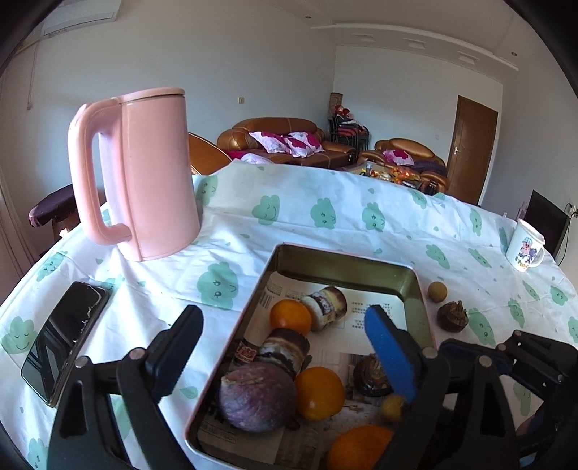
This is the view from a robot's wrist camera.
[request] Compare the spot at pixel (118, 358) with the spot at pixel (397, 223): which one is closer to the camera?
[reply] The spot at pixel (118, 358).
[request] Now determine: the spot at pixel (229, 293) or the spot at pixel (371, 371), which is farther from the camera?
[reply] The spot at pixel (229, 293).
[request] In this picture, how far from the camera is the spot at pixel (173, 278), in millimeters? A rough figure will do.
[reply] Approximately 227 mm.
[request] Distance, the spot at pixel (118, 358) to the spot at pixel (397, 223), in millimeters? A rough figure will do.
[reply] Approximately 451 mm.
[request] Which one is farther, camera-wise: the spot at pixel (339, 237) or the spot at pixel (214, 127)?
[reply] The spot at pixel (214, 127).
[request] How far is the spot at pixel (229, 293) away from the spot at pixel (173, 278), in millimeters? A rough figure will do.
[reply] Approximately 72 mm.
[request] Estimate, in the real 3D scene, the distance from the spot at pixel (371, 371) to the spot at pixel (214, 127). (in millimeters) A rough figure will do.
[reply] Approximately 2778 mm.
